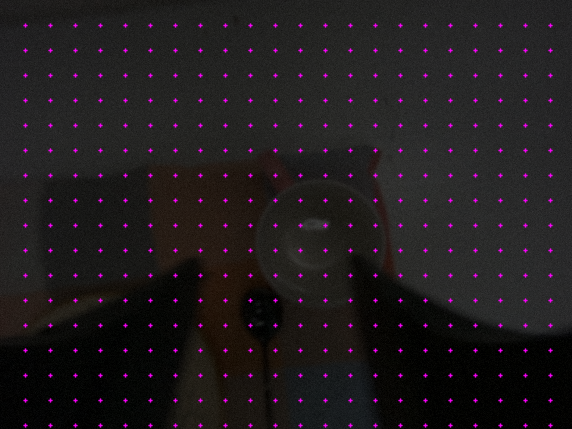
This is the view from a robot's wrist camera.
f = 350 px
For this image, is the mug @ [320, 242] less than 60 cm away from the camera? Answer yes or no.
yes
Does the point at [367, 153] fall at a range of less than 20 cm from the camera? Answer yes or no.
no
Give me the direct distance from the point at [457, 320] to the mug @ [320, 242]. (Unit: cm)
19.8 cm
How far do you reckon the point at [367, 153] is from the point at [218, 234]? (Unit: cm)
14.7 cm
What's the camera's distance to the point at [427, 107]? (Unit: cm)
32.7 cm
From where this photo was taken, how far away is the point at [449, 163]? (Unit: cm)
32.5 cm
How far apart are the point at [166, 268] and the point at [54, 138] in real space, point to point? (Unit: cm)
17.4 cm
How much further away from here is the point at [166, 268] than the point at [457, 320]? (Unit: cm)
22.9 cm
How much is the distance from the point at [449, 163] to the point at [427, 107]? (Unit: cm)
5.5 cm
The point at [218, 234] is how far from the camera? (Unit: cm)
30.6 cm
